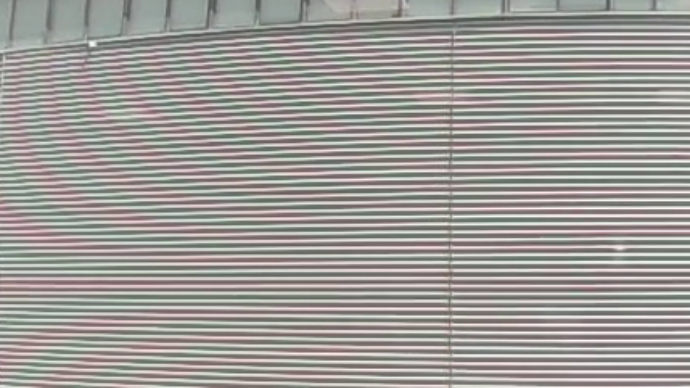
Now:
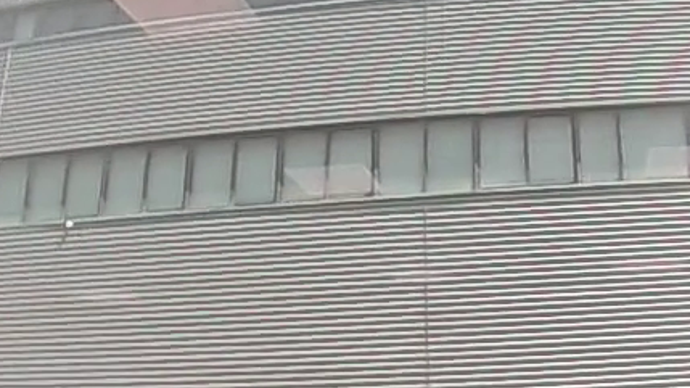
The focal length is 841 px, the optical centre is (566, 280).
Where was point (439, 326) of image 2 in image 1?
[467, 141]
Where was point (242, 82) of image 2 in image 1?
out of view
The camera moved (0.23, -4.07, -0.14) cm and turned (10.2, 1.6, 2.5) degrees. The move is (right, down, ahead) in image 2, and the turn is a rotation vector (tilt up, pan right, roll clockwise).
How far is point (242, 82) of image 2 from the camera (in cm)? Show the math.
In image 1: out of view, so can't triangulate
Depth ~ 119.2 cm
